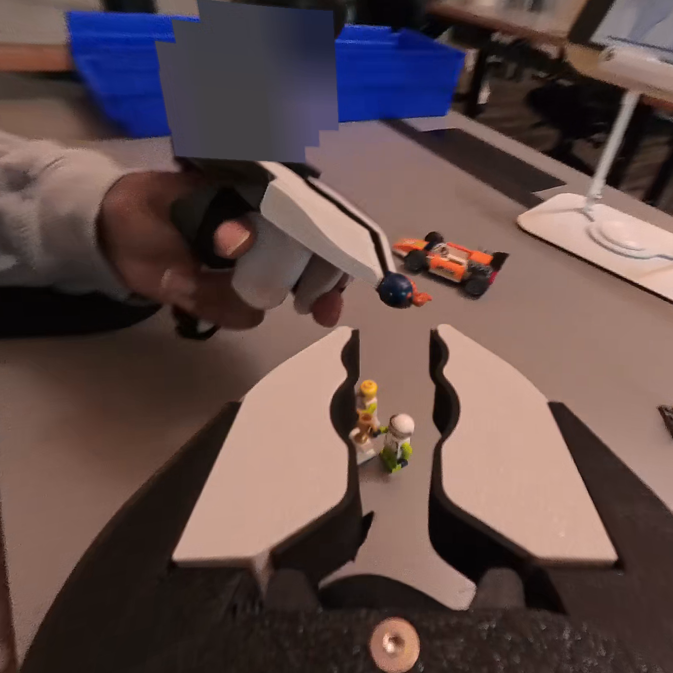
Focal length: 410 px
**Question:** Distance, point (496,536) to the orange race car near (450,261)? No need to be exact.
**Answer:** 0.37 m

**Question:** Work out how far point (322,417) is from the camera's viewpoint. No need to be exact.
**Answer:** 0.09 m

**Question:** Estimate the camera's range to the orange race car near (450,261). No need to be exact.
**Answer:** 0.40 m

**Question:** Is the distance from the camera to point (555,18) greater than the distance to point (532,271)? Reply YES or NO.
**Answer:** YES

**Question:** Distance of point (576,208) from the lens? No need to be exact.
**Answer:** 0.52 m

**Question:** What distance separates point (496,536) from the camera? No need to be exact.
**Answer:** 0.06 m

